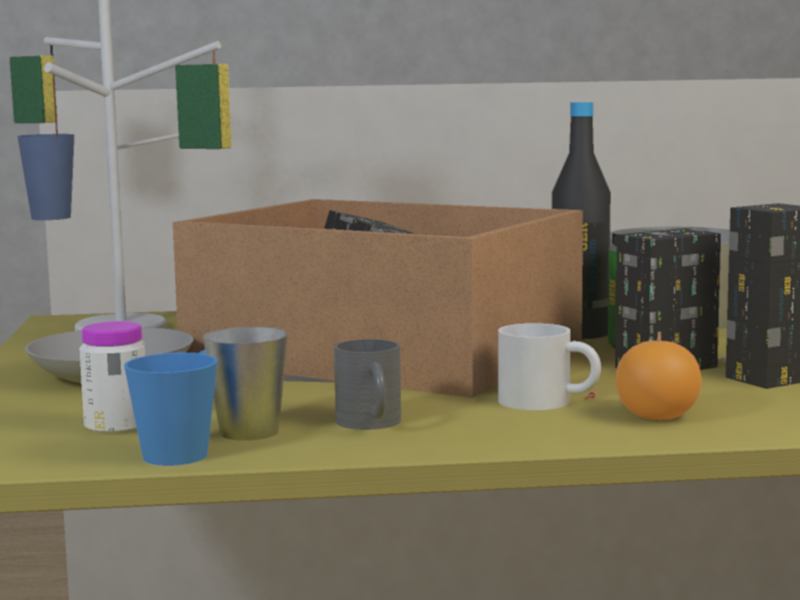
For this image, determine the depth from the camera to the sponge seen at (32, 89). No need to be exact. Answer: Around 1.8 m.
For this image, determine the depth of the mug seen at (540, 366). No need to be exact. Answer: Around 1.3 m.
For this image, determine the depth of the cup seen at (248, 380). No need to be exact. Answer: Around 1.2 m.
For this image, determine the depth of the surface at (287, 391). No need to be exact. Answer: Around 1.4 m.
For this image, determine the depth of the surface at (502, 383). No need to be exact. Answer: Around 1.4 m.
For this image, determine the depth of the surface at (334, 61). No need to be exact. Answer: Around 4.0 m.
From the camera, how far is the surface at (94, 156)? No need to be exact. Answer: I'd estimate 2.1 m.
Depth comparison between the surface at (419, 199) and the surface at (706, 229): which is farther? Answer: The surface at (419, 199) sits farther back.
